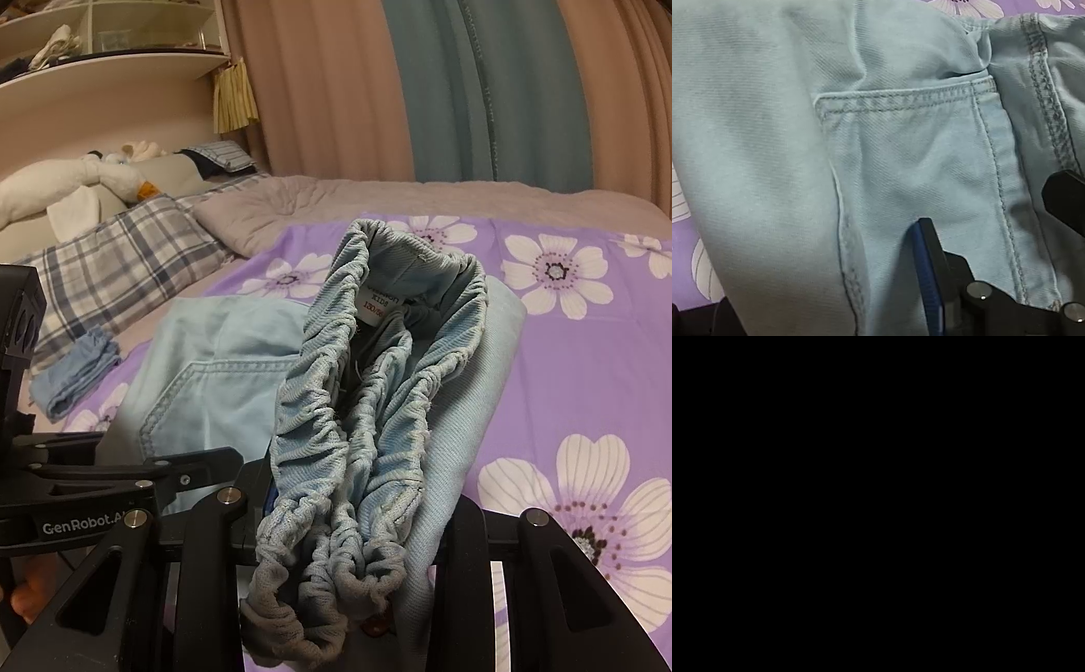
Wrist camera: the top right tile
Q1. Camera distance of the spot at (985, 255)?
a: 8.6 cm
b: 23.6 cm
c: 5.2 cm
d: 14.2 cm
A1. d

Q2. Check if the spot at (685, 99) is closer to camera than the spot at (1065, 68).
a: No
b: Yes
A2. b

Q3. Is the spot at (731, 246) nearer than 4 cm to the camera or not?
a: Yes
b: No
A3. b

Q4. How much distance separates the camera from the spot at (851, 59)?
a: 12.7 cm
b: 27.5 cm
A4. a

Q5. When you look at this photo, can you tell me which of the two, the spot at (879, 4) or the spot at (779, 235), is positioned farther away from the camera that took it?
a: the spot at (879, 4)
b: the spot at (779, 235)
A5. a

Q6. what's the real distance the spot at (731, 246) to the spot at (879, 4)
a: 7.3 cm
b: 21.6 cm
c: 12.5 cm
A6. c

Q7. If I drew a straight line from the spot at (685, 99) to the spot at (985, 255), how long would it be?
a: 13.5 cm
b: 7.2 cm
c: 25.2 cm
d: 47.1 cm
A7. a

